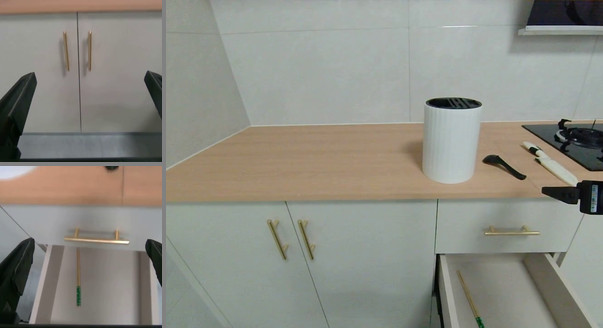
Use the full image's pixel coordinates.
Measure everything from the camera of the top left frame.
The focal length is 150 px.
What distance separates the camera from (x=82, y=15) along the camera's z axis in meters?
0.443

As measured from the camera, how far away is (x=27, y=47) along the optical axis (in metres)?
0.511

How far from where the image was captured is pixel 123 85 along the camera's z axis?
0.618m

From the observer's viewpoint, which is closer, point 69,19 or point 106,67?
point 69,19

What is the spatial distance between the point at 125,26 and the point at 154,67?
0.693 ft

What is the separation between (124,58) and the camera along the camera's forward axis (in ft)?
1.761

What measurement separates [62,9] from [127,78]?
1.170ft

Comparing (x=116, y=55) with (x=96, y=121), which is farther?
(x=96, y=121)

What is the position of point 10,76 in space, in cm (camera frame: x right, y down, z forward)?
(-28.3, -1.7, 58.8)

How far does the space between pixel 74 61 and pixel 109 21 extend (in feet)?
0.597

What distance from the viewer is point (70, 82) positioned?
608mm

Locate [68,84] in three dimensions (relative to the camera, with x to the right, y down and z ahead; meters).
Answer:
(-0.051, 0.014, 0.615)

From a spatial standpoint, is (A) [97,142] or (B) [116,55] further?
(A) [97,142]

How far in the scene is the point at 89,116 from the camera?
2.463 feet

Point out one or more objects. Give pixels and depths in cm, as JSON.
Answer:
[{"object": "double cabinet doors", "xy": [78, 81], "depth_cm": 60.5}]

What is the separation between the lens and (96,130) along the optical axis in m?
0.836

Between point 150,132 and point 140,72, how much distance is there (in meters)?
0.537

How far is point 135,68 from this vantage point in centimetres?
56.4
